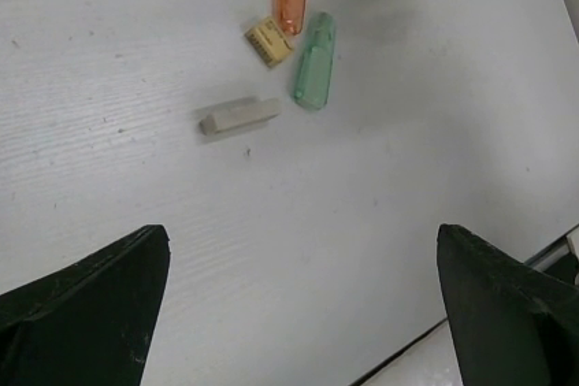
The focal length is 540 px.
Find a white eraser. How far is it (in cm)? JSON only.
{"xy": [223, 121], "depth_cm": 35.1}
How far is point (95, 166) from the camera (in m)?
0.313
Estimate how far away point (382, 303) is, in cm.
42.4
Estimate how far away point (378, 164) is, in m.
0.451
